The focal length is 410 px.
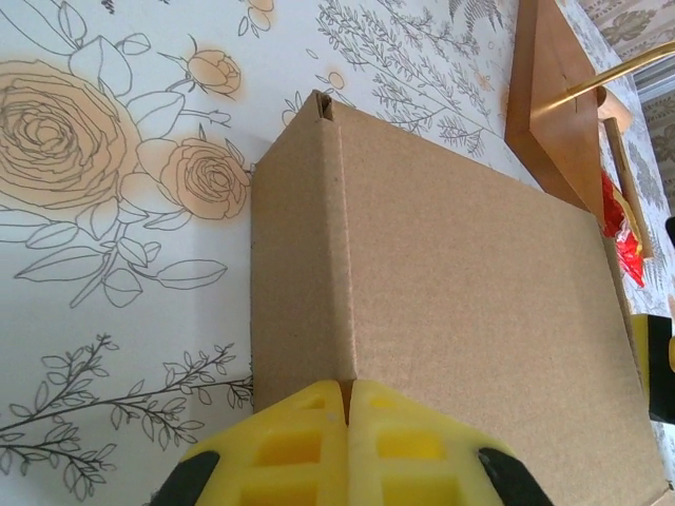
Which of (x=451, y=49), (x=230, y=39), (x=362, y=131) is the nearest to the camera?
(x=362, y=131)

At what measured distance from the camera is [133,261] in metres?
0.107

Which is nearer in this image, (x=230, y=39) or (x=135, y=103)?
(x=135, y=103)

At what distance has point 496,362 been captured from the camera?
0.435 ft

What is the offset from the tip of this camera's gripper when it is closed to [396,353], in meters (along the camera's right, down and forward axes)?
(0.012, -0.009, 0.012)

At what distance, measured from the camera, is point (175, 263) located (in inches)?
4.51

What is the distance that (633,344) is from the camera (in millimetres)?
217

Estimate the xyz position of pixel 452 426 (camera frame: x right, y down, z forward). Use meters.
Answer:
(0.019, 0.029, 0.070)

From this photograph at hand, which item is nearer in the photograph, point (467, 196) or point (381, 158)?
point (381, 158)

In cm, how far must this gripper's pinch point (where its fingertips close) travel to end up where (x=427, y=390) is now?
2.7

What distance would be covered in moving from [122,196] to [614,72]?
0.365 metres

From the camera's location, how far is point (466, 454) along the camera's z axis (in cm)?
6.1

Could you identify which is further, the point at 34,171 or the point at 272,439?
the point at 34,171

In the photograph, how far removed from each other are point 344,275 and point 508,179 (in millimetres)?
105

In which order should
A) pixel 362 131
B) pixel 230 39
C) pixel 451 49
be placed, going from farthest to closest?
pixel 451 49, pixel 230 39, pixel 362 131

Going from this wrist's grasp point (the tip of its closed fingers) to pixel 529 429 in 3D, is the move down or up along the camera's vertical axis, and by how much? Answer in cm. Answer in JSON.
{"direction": "down", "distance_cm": 2.4}

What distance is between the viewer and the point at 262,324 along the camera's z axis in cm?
12.0

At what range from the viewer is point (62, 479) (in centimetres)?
8.8

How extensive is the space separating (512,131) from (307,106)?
0.679ft

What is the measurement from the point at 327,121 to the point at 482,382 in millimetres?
90

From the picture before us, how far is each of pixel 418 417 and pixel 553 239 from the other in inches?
5.63

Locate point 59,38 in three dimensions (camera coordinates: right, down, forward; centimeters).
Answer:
(-7.5, -5.7, 10.8)

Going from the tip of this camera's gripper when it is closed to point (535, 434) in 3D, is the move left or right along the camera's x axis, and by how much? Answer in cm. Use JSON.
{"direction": "right", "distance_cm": 6.3}

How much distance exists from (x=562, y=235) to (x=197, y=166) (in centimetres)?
16.4

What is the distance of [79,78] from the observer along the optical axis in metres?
0.109

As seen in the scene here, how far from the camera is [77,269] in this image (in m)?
0.099

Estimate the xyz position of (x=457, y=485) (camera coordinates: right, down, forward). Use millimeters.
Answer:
(16, 32, 57)
